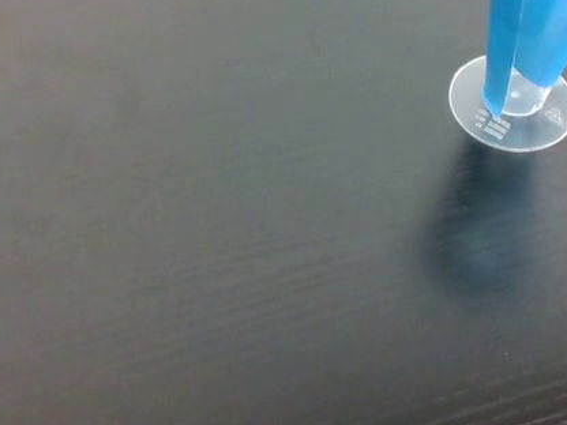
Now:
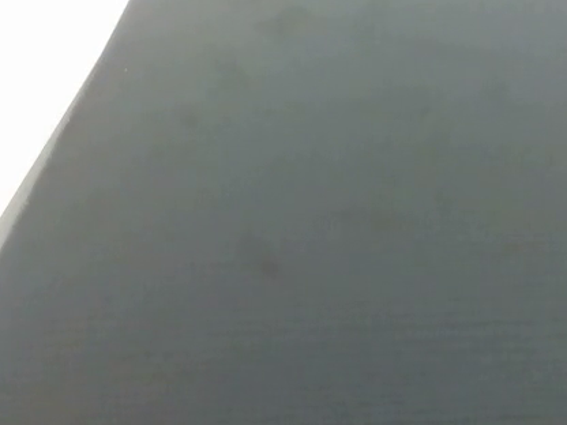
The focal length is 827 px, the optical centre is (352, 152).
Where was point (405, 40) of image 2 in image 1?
[34, 64]
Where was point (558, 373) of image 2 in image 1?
[205, 414]
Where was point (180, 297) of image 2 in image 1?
out of view
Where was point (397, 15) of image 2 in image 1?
[21, 32]
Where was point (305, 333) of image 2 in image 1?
out of view
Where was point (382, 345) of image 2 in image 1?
[51, 424]
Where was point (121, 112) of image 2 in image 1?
out of view
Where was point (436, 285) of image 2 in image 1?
[95, 350]
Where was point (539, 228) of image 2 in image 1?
[181, 269]
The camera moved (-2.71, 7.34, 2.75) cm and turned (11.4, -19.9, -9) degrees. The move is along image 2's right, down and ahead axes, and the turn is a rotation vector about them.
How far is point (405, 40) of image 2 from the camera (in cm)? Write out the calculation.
Same point in image 1: (34, 64)
Lens distortion: small
Without the rotation = (34, 64) rotated by (-11.4, 19.9, 9) degrees = (340, 207)
Parallax in y = 207 - 40 = 167 px
Pixels from centre = 207 - 152 = 55 px
Depth = (focal length · move down - pixels from centre · move ahead) / parallax = (827 · 7.34 - 55 · 2.75) / 167 = (6070.18 - 151.25) / 167 = 5918.93 / 167 = 35.4 cm
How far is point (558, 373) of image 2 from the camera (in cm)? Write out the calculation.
Same point in image 1: (205, 414)
Lens distortion: small
Without the rotation = (205, 414) rotated by (-11.4, 19.9, 9) degrees = (438, 601)
Parallax in y = 601 - 373 = 228 px
Pixels from centre = 601 - 152 = 449 px
Depth = (focal length · move down - pixels from centre · move ahead) / parallax = (827 · 7.34 - 449 · 2.75) / 228 = (6070.18 - 1234.75) / 228 = 4835.43 / 228 = 21.2 cm
